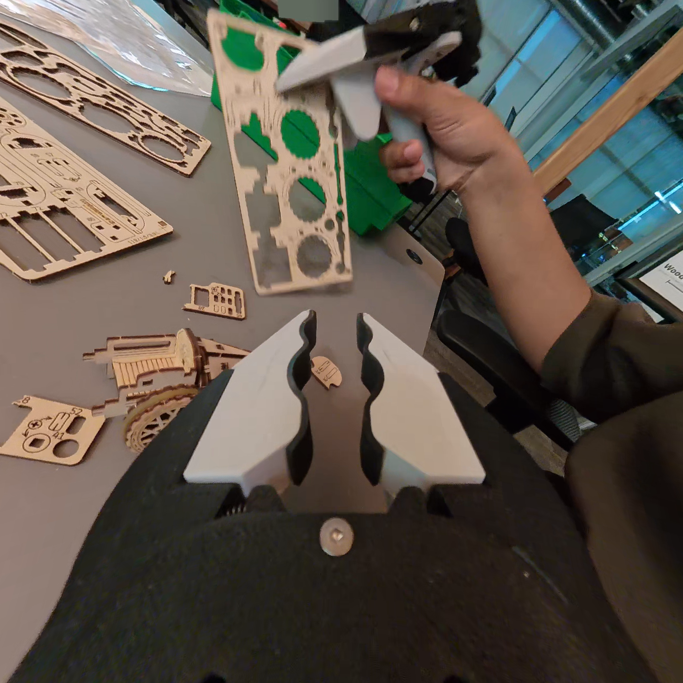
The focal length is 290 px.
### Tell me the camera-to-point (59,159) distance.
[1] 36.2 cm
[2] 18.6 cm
[2]

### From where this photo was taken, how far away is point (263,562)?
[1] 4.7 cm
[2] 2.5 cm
[1]

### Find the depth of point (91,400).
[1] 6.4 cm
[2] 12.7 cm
[2]

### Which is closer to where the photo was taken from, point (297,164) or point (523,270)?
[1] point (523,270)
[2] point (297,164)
[2]

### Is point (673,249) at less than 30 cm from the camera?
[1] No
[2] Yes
[1]

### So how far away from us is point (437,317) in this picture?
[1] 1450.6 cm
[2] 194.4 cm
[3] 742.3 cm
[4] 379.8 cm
[2]

